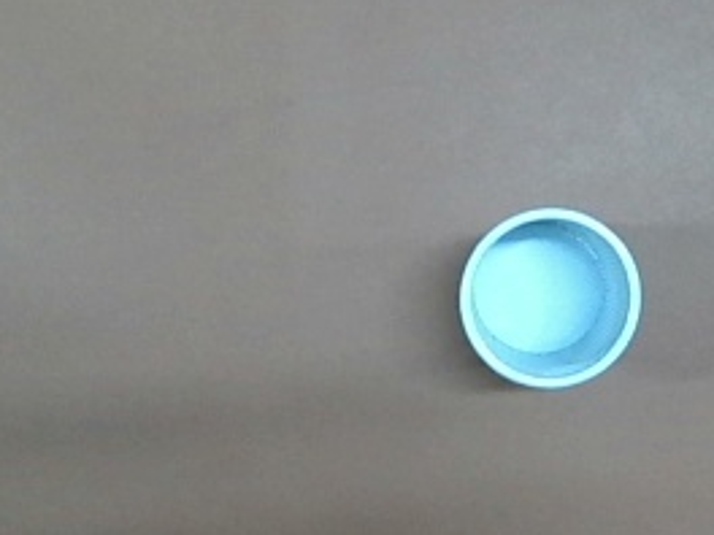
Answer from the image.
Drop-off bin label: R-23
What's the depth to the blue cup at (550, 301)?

Estimated at 0.606 meters.

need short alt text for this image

Round open container on a plain surface, from above

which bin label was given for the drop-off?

The drop-off bin label is R-23.

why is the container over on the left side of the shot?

It's actually on the right side of the shot, not the left.

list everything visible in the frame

light blue round container, grey-brown surface

